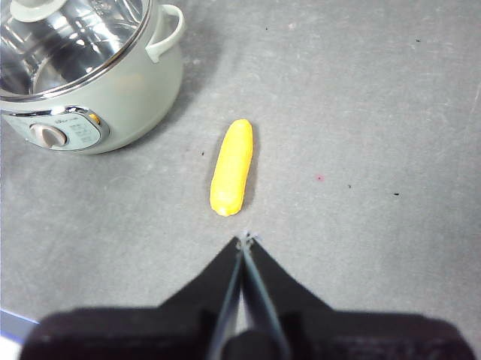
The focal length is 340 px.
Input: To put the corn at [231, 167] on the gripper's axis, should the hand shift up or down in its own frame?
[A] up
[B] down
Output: [B]
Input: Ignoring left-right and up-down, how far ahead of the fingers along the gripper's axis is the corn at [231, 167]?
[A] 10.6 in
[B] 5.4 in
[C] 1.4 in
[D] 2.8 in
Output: [A]
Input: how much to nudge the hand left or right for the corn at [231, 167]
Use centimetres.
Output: 1.7 cm left
